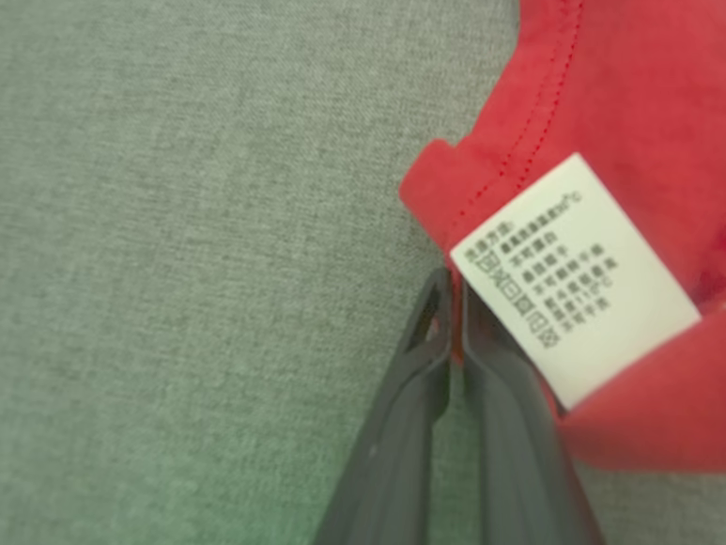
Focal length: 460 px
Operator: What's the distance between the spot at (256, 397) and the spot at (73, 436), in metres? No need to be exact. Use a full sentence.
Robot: Measured point to point, the spot at (256, 397) and the spot at (73, 436) are 0.04 metres apart.
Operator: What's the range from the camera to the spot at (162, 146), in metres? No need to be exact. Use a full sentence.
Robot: The estimated depth of the spot at (162, 146) from the camera is 0.12 metres.
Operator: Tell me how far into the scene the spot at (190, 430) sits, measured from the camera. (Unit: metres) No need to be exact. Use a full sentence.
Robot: Measured from the camera, the spot at (190, 430) is 0.10 metres away.
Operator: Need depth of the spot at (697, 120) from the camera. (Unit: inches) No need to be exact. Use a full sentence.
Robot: The range from the camera to the spot at (697, 120) is 4 inches.
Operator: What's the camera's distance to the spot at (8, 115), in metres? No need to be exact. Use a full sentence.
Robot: The depth of the spot at (8, 115) is 0.14 metres.
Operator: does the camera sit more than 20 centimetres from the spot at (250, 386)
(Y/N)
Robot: N
